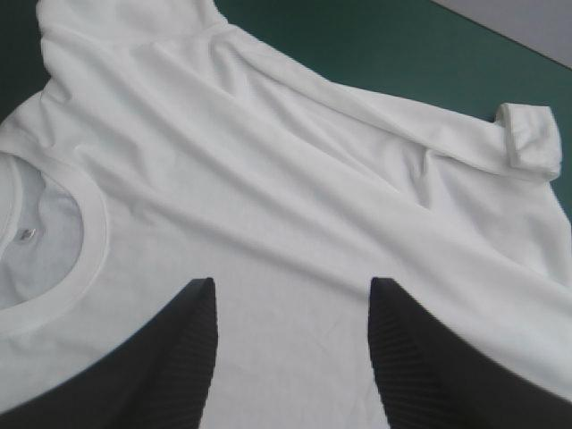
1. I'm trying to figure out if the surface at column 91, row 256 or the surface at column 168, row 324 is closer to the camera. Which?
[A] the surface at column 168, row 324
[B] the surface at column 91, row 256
A
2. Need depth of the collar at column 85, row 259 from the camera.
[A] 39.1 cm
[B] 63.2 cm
A
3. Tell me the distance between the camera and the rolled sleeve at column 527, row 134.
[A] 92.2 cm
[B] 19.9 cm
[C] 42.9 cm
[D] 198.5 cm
C
